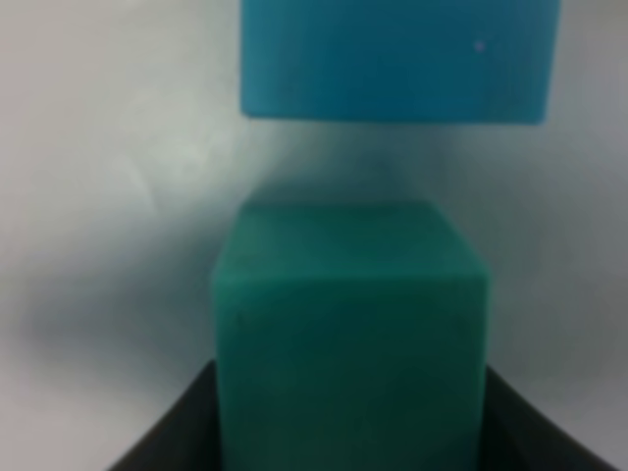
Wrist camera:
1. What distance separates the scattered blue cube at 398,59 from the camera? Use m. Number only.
0.079
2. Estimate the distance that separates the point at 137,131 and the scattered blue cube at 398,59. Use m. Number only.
0.053
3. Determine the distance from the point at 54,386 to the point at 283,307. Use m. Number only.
0.062
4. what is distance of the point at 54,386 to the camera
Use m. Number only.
0.124
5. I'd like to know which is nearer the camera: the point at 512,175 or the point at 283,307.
point at 283,307
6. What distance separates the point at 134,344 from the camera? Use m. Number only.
0.123
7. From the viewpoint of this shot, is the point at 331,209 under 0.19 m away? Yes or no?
yes
